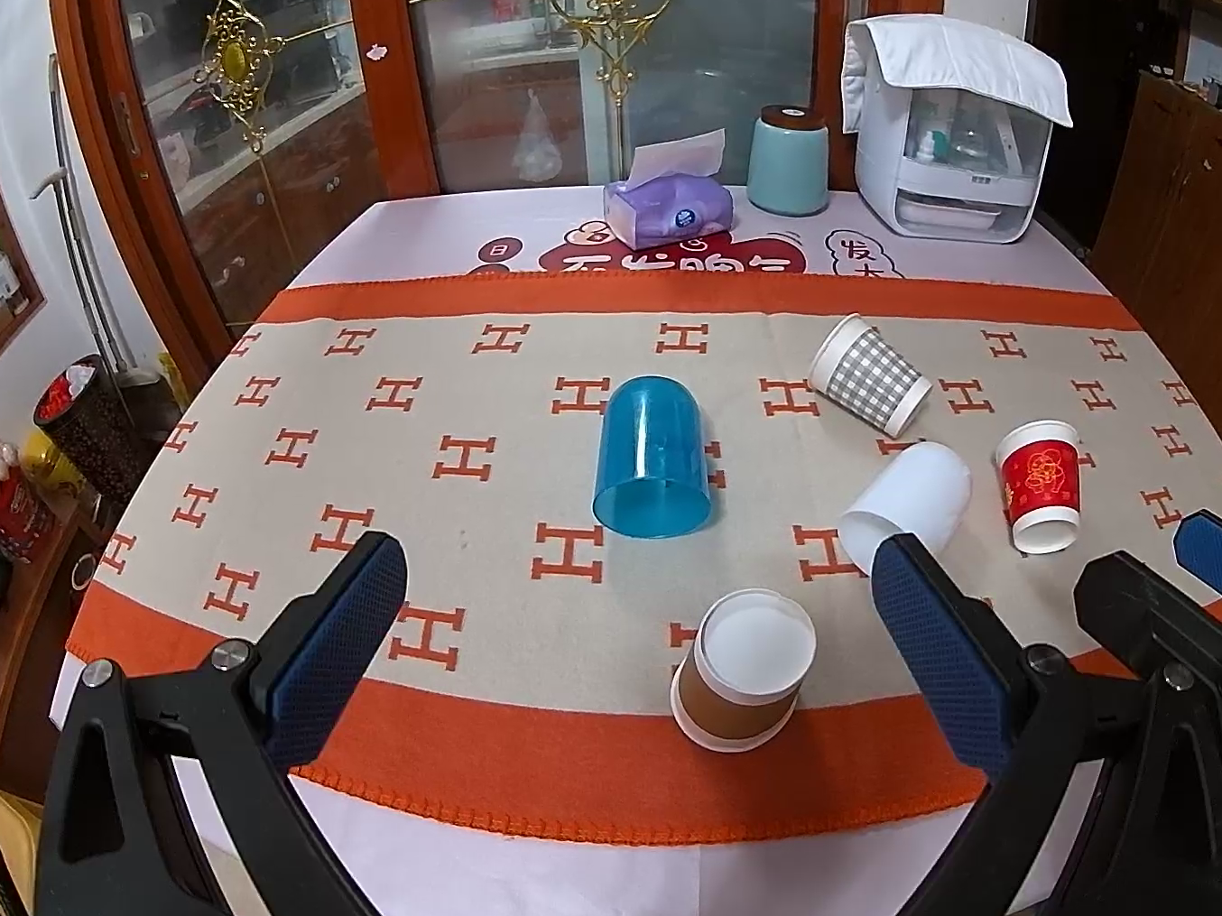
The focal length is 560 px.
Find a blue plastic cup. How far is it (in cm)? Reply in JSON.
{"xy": [652, 457], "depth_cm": 33.6}
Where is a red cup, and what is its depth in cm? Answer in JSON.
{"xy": [1038, 484], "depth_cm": 30.4}
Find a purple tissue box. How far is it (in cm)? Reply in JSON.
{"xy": [667, 208], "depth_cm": 63.3}
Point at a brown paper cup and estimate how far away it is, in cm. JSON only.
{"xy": [745, 667], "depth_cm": 21.4}
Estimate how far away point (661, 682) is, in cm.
28.5
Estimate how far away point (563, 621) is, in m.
0.316
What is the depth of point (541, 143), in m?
0.813
